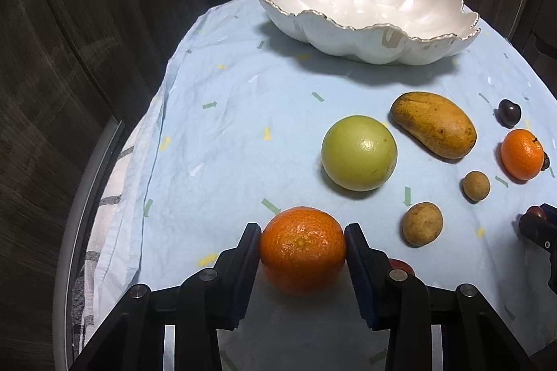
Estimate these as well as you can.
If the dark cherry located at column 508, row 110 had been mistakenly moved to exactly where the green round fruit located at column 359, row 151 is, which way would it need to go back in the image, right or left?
right

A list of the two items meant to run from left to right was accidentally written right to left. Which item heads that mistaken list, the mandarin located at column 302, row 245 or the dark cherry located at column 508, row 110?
the dark cherry

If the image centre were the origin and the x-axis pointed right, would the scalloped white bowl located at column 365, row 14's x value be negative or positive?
positive

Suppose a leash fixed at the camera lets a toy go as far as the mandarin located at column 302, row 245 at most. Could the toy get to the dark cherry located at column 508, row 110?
no

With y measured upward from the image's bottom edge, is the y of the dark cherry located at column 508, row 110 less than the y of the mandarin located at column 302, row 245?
no

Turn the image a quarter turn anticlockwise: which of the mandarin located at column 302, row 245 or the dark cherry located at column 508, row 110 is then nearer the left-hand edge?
the dark cherry

